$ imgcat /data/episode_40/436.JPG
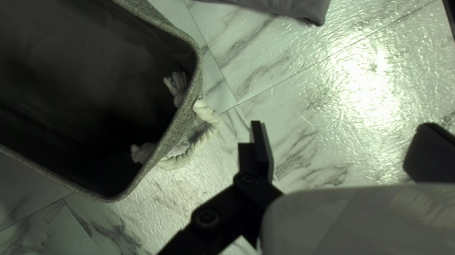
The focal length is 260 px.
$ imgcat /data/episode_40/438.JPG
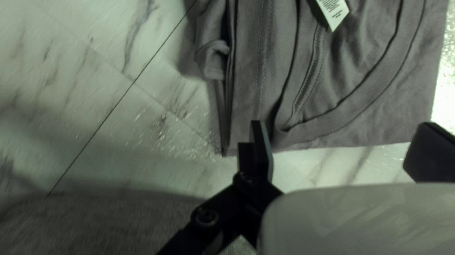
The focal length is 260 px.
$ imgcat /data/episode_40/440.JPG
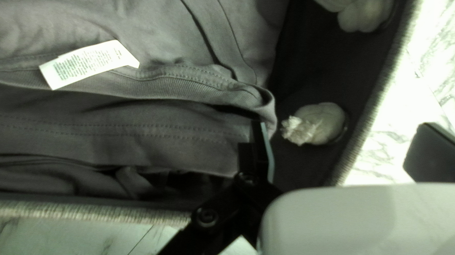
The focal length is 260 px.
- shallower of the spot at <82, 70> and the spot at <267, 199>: The spot at <267, 199>.
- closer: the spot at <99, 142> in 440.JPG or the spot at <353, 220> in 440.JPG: The spot at <353, 220> in 440.JPG.
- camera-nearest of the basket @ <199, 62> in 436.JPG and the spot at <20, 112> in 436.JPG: The basket @ <199, 62> in 436.JPG.
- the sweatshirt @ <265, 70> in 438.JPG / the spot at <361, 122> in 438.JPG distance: 105 millimetres.
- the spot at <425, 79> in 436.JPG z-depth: 375 millimetres.
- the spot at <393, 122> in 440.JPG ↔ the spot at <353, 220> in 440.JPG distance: 293 millimetres.
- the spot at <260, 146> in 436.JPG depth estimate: 116 millimetres.
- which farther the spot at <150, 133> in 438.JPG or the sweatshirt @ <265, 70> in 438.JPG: The spot at <150, 133> in 438.JPG.
